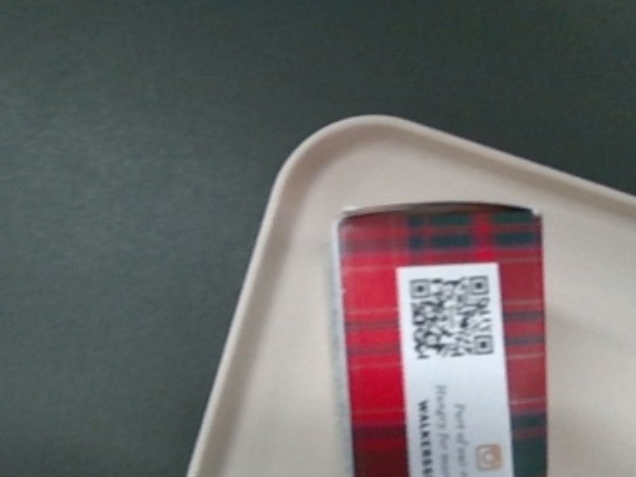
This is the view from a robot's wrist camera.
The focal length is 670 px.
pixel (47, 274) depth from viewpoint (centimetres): 23.2
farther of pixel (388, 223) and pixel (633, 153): pixel (633, 153)
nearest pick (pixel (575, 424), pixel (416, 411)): pixel (416, 411)
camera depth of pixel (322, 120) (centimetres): 23.5
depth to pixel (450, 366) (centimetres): 12.2
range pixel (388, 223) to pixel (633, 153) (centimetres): 15.0
